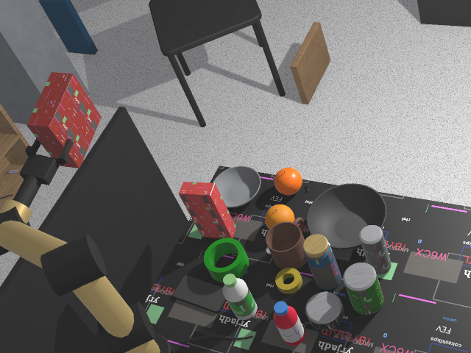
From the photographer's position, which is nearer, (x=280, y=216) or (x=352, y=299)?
(x=352, y=299)

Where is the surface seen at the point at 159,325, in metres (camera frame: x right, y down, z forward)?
(-0.187, 0.366, 2.058)

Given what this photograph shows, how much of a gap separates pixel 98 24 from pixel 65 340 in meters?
2.595

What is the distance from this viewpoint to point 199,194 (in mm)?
2044

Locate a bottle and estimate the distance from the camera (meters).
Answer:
(238, 297), 1.927 meters

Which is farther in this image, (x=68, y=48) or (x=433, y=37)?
(x=68, y=48)

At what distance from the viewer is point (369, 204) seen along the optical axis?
208.3cm

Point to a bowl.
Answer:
[346, 214]

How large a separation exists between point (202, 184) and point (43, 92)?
1.497ft

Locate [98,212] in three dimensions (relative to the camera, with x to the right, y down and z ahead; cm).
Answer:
(-37.7, 10.0, 230.0)

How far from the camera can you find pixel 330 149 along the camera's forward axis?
344.2 cm

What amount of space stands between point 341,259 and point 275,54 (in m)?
2.052

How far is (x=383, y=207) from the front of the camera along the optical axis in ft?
6.666

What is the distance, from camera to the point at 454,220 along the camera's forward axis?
6.570 feet

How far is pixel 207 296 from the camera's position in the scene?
2062 mm

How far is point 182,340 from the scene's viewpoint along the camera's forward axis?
200.3 cm

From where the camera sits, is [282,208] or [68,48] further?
[68,48]

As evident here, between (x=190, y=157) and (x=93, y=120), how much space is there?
145.6 cm

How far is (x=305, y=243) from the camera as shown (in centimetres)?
190.0
